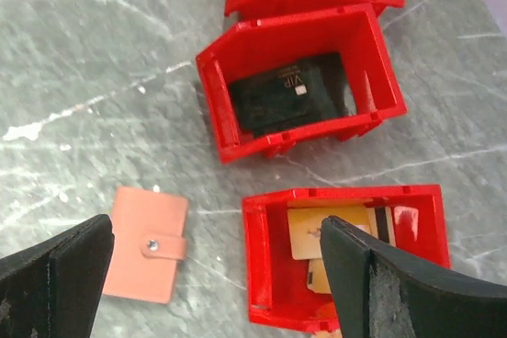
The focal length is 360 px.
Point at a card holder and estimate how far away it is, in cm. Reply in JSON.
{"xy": [148, 218], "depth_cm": 35.7}
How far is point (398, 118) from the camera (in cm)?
42.6
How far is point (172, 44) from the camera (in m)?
0.412
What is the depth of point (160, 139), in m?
0.392
